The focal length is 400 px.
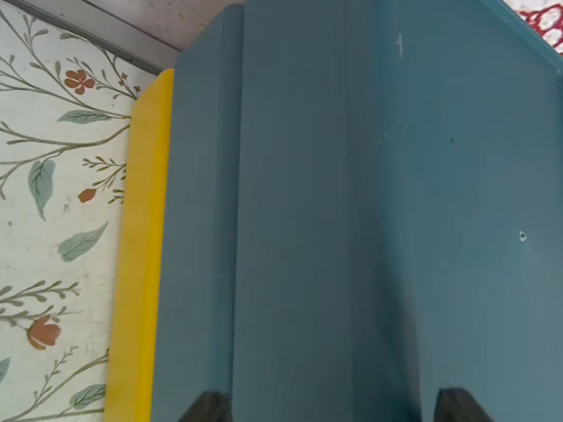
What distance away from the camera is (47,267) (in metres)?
0.259

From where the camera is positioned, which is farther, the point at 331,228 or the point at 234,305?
the point at 234,305

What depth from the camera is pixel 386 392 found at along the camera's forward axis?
9.3cm

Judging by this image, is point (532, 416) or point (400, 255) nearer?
point (400, 255)

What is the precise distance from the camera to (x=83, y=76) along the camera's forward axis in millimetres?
280

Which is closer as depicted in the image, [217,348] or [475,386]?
[475,386]

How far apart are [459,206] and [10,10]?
282 mm

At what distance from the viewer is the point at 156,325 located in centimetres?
20.2

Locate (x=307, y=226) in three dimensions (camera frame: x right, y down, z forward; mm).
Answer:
(8, 4, 117)

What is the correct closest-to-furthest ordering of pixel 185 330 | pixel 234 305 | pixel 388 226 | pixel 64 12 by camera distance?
pixel 388 226 → pixel 234 305 → pixel 185 330 → pixel 64 12

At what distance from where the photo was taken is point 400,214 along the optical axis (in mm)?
103

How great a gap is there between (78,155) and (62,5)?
3.90 inches

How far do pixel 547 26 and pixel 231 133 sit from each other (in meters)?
0.252

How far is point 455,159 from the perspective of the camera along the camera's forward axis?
0.130 metres

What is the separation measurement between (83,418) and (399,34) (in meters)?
0.263

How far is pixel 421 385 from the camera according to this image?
0.345ft

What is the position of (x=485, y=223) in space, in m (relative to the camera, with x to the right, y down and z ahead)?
(0.074, 0.004, 0.136)

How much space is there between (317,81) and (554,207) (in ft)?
0.437

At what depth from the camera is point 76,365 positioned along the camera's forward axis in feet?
0.861

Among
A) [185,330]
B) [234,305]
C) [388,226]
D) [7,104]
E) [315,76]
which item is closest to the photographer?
[388,226]

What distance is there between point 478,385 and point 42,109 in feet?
0.895

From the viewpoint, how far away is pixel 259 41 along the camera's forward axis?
15.4 centimetres

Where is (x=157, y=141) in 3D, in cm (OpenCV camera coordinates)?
(-6.2, -3.5, 21.9)
